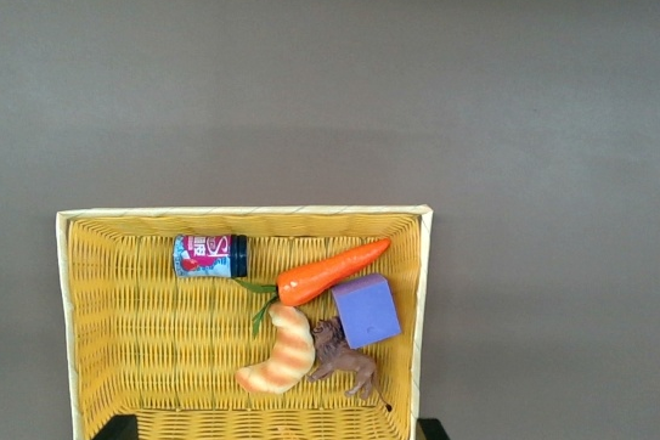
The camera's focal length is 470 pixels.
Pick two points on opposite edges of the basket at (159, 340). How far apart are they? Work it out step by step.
Physical size ≈ 38.3 cm
Opposite edges: (66, 337), (420, 334)
Apparent size = sqrt((420 - 66)^2 + (337 - 334)^2) = 354 px
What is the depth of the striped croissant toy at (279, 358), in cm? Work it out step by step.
Physical size ≈ 10.3 cm
Opposite edges: (262, 391), (303, 314)
Apparent size = sqrt((303 - 262)^2 + (391 - 314)^2) = 87 px
Depth = focal length * physical size / apparent size = 470 * 10.3 / 87 = 55.6 cm
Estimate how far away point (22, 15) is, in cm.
50.5
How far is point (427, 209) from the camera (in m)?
0.501
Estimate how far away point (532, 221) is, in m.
0.573
